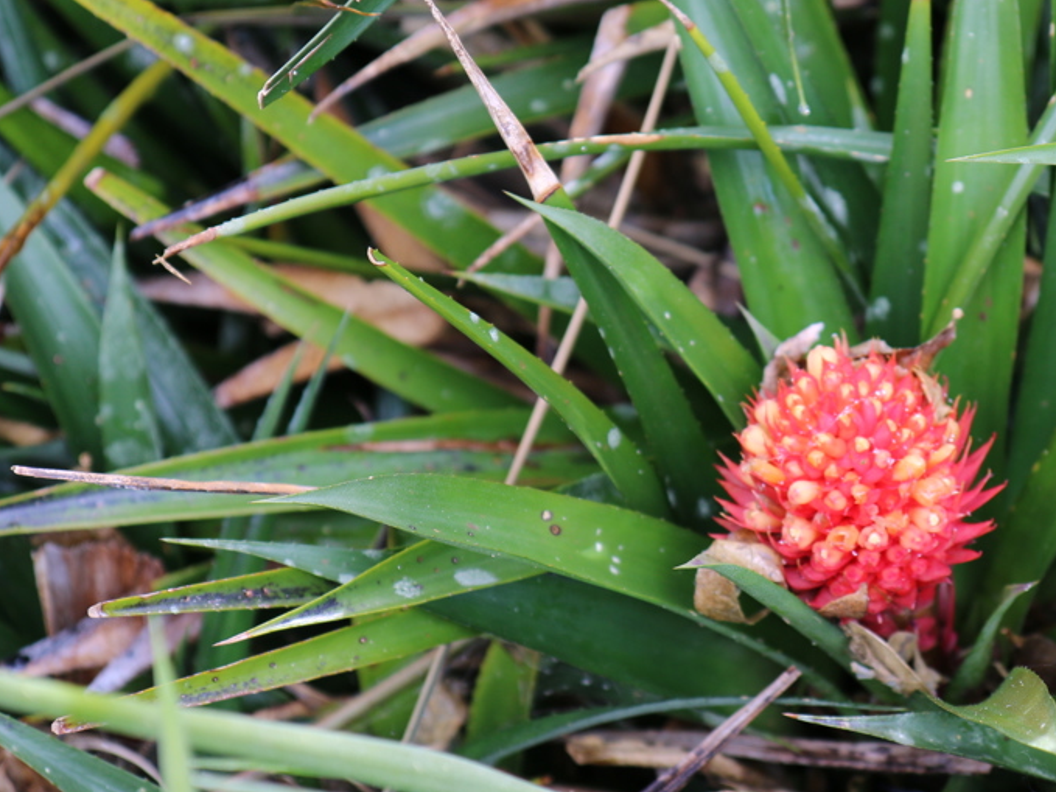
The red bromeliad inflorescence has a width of 5.2 cm.
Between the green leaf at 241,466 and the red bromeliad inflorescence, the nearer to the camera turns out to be the red bromeliad inflorescence.
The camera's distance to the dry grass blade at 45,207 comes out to 29.0 cm.
